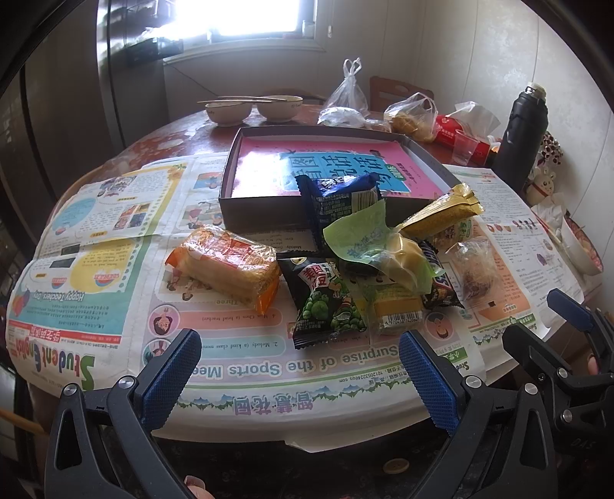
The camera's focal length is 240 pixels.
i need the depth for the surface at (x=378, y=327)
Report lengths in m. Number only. 0.146
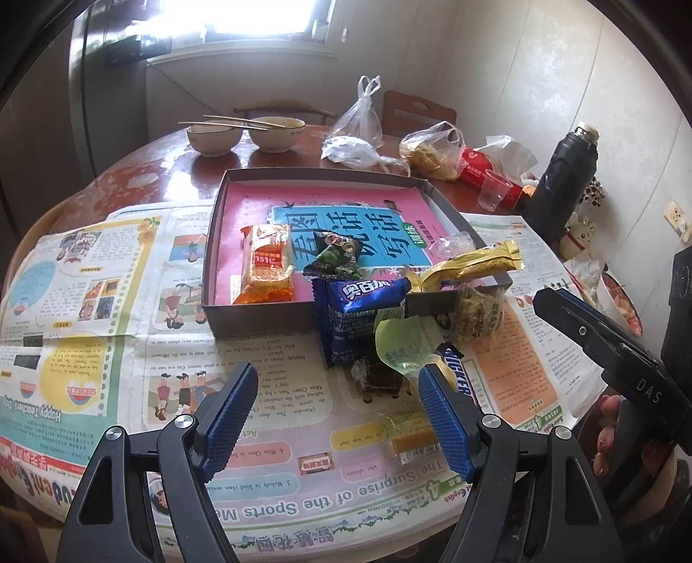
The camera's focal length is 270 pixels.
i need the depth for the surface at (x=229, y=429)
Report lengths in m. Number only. 0.079
